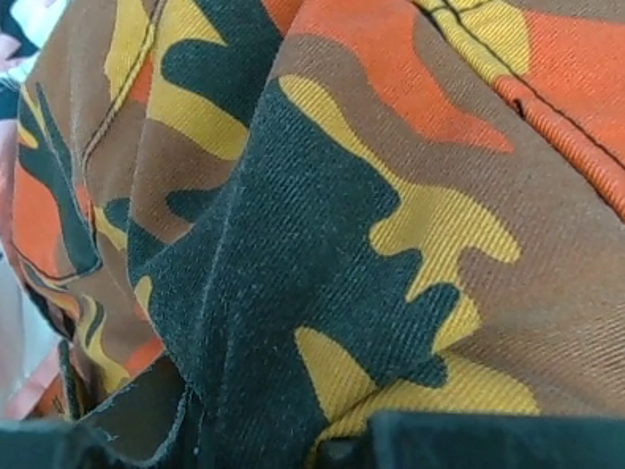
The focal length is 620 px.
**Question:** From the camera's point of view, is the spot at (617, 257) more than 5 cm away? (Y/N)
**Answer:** Y

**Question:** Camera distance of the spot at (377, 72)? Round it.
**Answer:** Relative to the camera, the spot at (377, 72) sits at a depth of 12 cm.

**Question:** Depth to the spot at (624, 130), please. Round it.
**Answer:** Along the camera's viewing axis, the spot at (624, 130) is 11 cm out.

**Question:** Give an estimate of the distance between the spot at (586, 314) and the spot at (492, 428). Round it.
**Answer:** A straight line from the spot at (586, 314) to the spot at (492, 428) would be 6 cm long.

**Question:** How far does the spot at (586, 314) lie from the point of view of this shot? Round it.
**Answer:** The z-distance from the camera to the spot at (586, 314) is 9 cm.

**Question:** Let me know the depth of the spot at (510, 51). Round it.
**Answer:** The distance between the lens and the spot at (510, 51) is 12 cm.

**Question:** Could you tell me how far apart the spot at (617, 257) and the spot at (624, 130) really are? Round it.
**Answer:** Measured point to point, the spot at (617, 257) and the spot at (624, 130) are 3 cm apart.

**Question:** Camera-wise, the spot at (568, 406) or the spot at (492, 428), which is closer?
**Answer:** Of the spot at (568, 406) and the spot at (492, 428), the shallower in depth is the spot at (492, 428).

